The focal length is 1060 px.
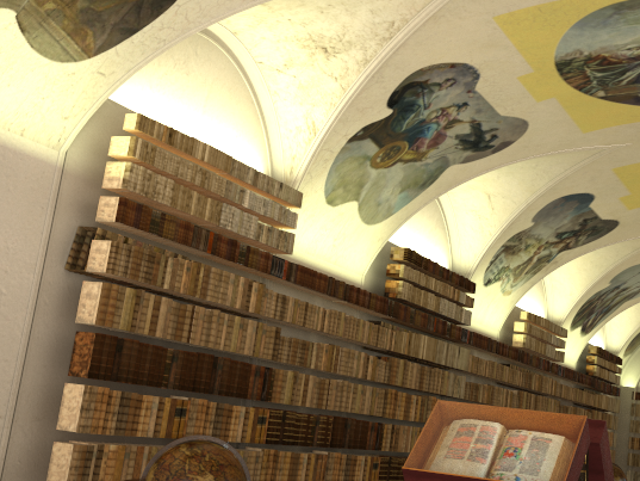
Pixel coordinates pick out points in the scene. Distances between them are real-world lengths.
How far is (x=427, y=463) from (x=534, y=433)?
0.85m

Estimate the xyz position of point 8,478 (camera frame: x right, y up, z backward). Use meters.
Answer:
(-3.22, -2.46, -11.56)

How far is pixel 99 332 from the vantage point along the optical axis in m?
12.7

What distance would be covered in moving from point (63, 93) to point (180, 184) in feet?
7.17

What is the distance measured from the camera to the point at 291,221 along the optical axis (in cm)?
1518

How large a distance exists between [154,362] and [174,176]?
7.16 feet

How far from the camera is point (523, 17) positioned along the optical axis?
46.0 ft

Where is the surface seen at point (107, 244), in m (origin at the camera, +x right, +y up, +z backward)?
(-2.30, -0.03, -11.88)

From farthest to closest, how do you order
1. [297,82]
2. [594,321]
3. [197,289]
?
1. [594,321]
2. [297,82]
3. [197,289]

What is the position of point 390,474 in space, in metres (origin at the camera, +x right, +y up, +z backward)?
(1.24, -4.07, -18.68)

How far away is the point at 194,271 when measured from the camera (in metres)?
13.1

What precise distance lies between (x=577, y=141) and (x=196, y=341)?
8.95 m

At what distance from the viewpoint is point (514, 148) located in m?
18.6

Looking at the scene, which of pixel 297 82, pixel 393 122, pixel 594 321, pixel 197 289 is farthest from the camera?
pixel 594 321

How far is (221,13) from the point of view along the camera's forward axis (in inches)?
478

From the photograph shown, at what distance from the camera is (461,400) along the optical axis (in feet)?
76.7

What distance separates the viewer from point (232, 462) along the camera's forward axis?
9632 millimetres

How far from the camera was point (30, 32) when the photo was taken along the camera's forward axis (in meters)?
10.7

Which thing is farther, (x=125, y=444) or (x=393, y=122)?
(x=393, y=122)

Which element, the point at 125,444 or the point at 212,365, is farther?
the point at 212,365

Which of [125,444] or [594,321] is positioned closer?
[125,444]

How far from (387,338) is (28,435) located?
25.8 ft

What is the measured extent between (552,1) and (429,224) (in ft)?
27.7
